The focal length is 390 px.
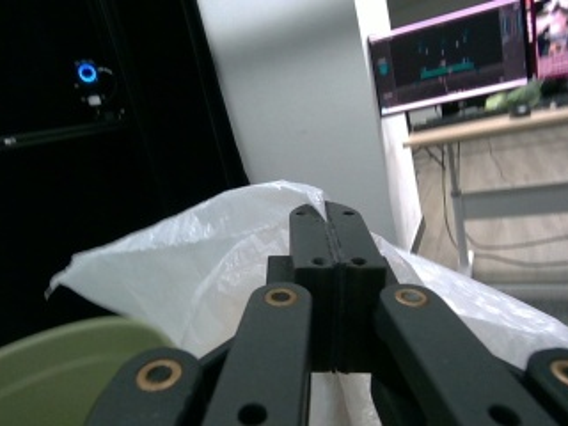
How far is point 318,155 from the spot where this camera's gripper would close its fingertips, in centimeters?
176.2

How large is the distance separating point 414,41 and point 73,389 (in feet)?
5.638

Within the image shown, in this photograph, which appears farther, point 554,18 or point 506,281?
point 506,281

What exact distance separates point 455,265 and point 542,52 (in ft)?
3.286

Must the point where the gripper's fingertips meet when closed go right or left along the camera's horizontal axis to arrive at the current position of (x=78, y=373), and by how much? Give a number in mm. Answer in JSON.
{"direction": "left", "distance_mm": 177}

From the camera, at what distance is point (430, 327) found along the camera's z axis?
0.062m

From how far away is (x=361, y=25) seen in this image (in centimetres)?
162.7

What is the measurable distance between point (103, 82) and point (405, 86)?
1.229 meters

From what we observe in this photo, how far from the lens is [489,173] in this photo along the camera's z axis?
10.700ft

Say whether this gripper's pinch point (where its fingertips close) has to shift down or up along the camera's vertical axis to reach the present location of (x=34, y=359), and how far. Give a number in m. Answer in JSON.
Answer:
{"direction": "down", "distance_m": 0.110}

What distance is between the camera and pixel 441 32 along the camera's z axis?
157.0cm

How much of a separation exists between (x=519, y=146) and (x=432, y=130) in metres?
2.886

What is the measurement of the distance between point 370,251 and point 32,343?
1.065 feet

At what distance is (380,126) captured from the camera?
1741 millimetres

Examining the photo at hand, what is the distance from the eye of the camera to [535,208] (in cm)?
166.1

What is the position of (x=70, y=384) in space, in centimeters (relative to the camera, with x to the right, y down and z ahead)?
(-17.4, 13.9, 31.4)

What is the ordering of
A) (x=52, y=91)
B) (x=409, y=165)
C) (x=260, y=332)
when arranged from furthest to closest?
(x=409, y=165), (x=52, y=91), (x=260, y=332)

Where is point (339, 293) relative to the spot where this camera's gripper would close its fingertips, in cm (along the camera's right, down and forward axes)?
(0.2, 1.0, -3.2)

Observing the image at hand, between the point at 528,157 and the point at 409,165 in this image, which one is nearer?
the point at 409,165

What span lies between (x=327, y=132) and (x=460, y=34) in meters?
0.670

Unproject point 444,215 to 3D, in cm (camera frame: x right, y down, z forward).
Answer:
(108.6, 1.8, 259.3)

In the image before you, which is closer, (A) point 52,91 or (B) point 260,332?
(B) point 260,332

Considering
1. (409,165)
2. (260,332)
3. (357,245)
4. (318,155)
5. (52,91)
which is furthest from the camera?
(409,165)

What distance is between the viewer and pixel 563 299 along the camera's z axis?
1.513 m

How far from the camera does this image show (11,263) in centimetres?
118.2

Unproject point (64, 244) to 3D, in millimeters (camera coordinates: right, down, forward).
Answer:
(-758, 108, 1338)

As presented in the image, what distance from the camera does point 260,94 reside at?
6.054ft
